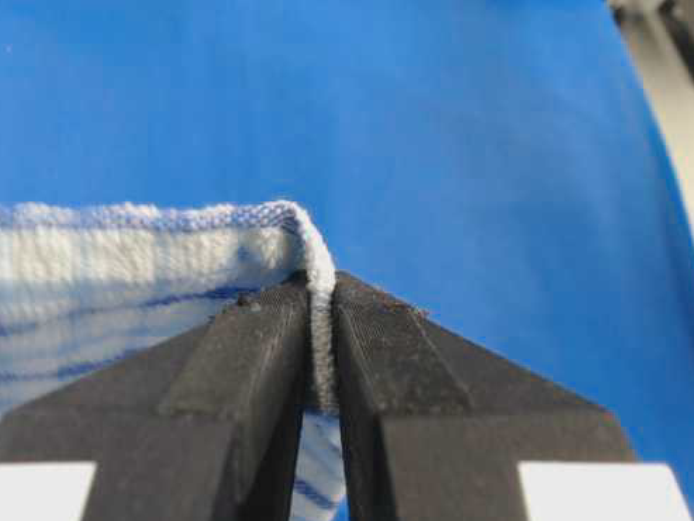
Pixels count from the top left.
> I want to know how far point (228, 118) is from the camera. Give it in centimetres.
39
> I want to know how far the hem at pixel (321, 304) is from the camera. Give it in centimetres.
15
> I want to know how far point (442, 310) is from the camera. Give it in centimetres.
36
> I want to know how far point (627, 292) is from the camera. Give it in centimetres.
39
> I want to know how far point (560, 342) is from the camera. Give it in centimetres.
37
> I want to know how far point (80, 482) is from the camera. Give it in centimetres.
8
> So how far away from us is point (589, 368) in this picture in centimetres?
37
